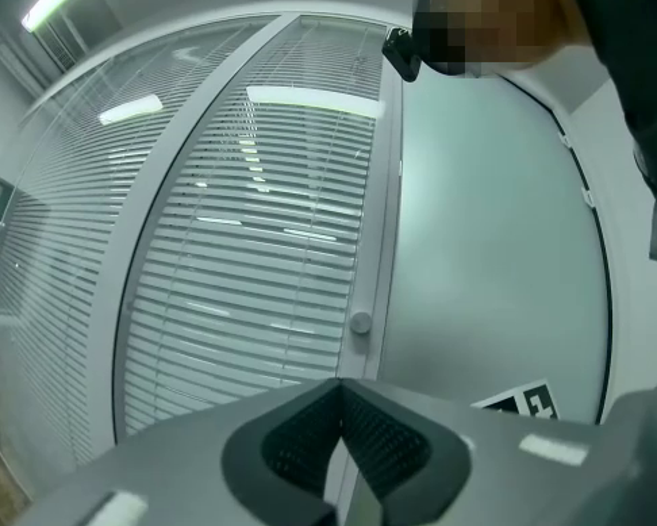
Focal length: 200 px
Operator: From this vantage point, how far off is the pale grey frame post at (385,208)?
Robot: Approximately 32.4 centimeters.
Operator: From this vantage point, how far off is the small round knob at (360,325)?
Robot: Approximately 27.4 centimeters.
Operator: From this vantage point, how far off is point (453,273)?
Robot: Approximately 32.6 centimeters.
Operator: From this vantage point, how far off is point (345,115)?
Robot: Approximately 38.3 centimeters.
